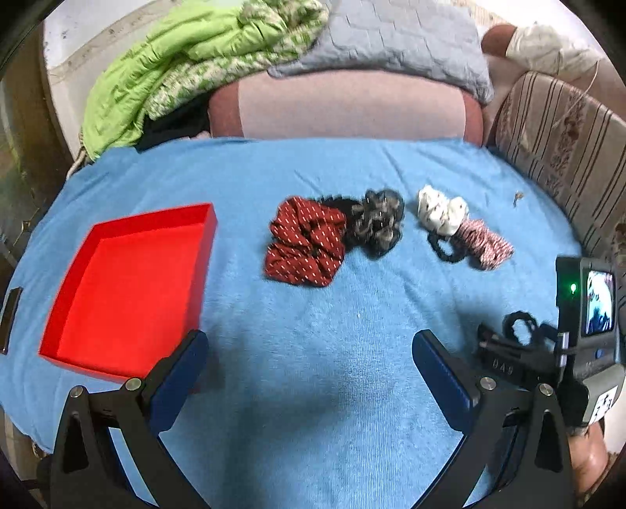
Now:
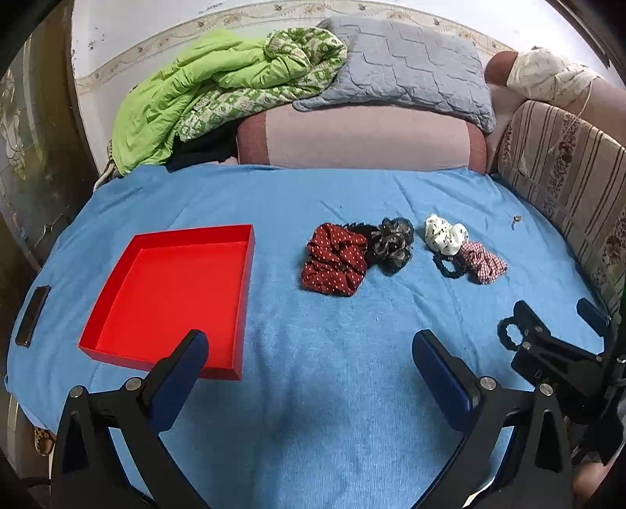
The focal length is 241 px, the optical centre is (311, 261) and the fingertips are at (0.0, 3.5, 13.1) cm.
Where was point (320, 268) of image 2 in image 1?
[286, 254]
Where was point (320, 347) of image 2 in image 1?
[286, 354]
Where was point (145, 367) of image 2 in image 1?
[103, 373]
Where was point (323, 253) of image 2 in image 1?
[289, 235]
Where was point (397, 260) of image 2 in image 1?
[384, 242]
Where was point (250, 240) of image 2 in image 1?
[207, 222]
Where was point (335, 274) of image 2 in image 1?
[304, 261]
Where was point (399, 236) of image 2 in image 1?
[386, 212]
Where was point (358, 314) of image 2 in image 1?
[334, 310]
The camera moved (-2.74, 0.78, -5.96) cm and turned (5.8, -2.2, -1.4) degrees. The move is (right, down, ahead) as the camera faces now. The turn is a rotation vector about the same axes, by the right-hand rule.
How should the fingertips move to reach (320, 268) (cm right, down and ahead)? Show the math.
Same point in image 1: (286, 254)
Lens distortion: small
Without the rotation = (286, 254) rotated by (-5.8, 2.2, 1.4) degrees = (295, 278)
Parallax in x = 295 - 320 = -25 px
Pixels from centre = 295 - 311 = -16 px
Depth = (focal length * move right - pixels from centre * move ahead) / parallax = (241 * (-2.74) - (-16) * (-5.96)) / (-25) = (-660.34 - 95.36) / (-25) = -755.7 / (-25) = 30.2 cm
Right of the camera = (x - centre x) * depth / focal length = (320 - 311) * 30.2 / 241 = 1.1 cm
Down from the camera = (y - centre y) * depth / focal length = (268 - 261) * 30.2 / 241 = 0.9 cm
From the fingertips = (right, down, depth) - fingertips = (1.1, 0.9, 30.2) - (0.0, 3.5, 13.1) = (1.1, -2.6, 17.1) cm
Would closing now pinch that exact spot? no
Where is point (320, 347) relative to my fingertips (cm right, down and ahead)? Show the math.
Same point in image 1: (286, 354)
Lens distortion: small
Without the rotation = (286, 354) rotated by (-5.8, 2.2, 1.4) degrees = (292, 382)
Parallax in y = 382 - 347 = 35 px
Pixels from centre = 382 - 261 = 121 px
Depth = (focal length * move down - pixels from centre * move ahead) / parallax = (241 * 0.78 - 121 * (-5.96)) / 35 = (187.98 - (-721.16)) / 35 = 909.14 / 35 = 26.0 cm
Right of the camera ~ 1.0 cm
Down from the camera ~ 9.7 cm
From the fingertips = (right, down, depth) - fingertips = (1.0, 9.7, 26.0) - (0.0, 3.5, 13.1) = (1.0, 6.2, 12.9) cm
Would closing now pinch that exact spot? no
